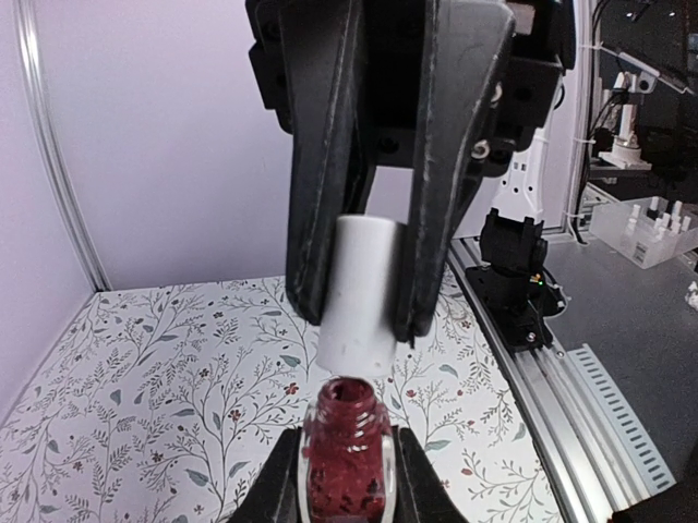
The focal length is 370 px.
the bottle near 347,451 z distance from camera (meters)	0.071
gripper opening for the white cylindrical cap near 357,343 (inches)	0.5
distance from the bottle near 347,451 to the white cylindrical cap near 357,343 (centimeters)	2.6
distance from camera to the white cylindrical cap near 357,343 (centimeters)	6.7
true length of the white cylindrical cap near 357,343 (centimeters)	3.0
